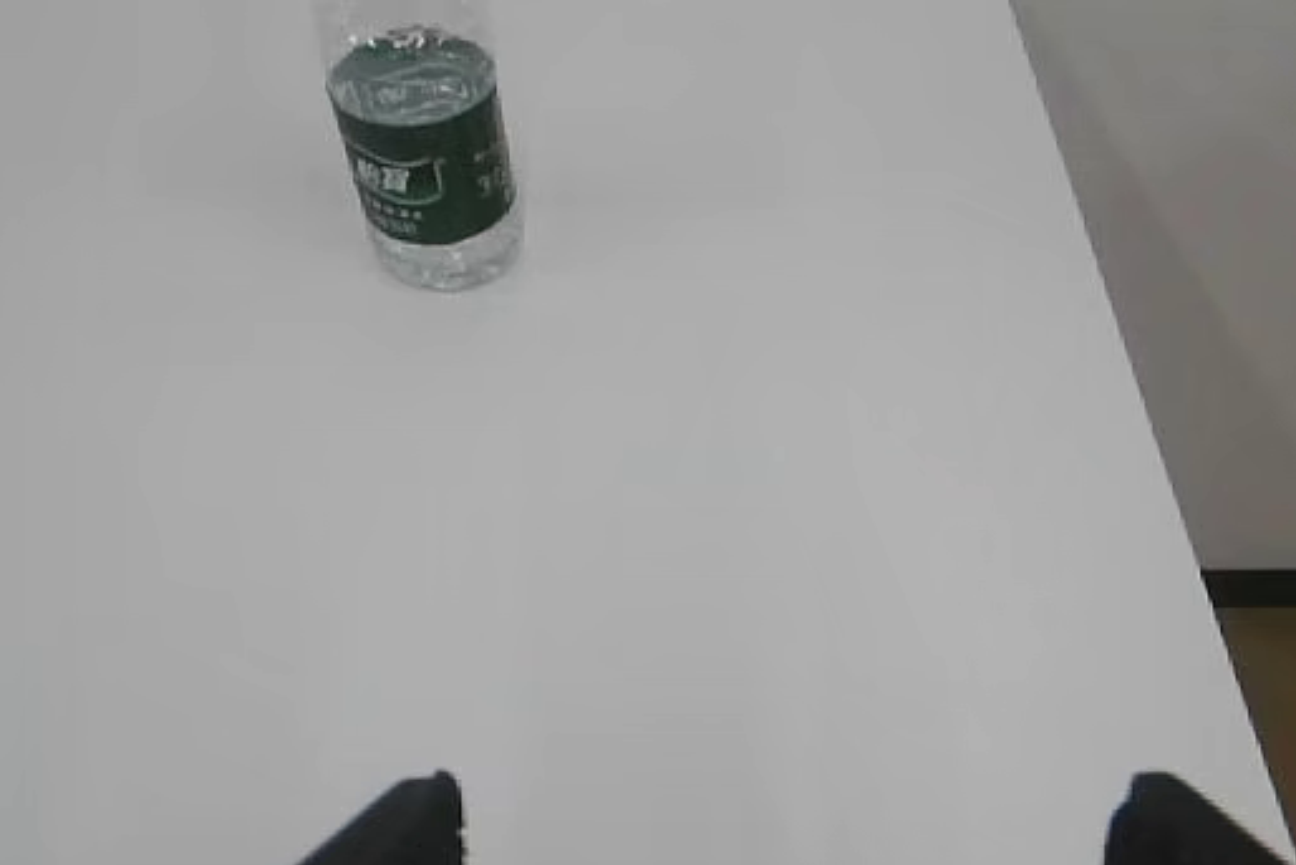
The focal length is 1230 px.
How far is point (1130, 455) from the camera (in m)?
0.47
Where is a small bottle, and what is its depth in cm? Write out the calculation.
Position in the image: (412, 76)
Opposite edges: (350, 152), (503, 124)
Span in the image = sqrt((503 - 350)^2 + (152 - 124)^2) = 156 px
True span ≈ 5.4 cm
Distance = focal length * true span / span in the image = 1230 * 5.4 / 156 = 42.6 cm
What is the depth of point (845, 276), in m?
0.51
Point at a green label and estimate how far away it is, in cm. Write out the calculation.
Position in the image: (434, 182)
Opposite edges: (355, 179), (508, 164)
Span in the image = sqrt((508 - 355)^2 + (179 - 164)^2) = 154 px
True span ≈ 5.4 cm
Distance = focal length * true span / span in the image = 1230 * 5.4 / 154 = 43.1 cm
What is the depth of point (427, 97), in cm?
42.0
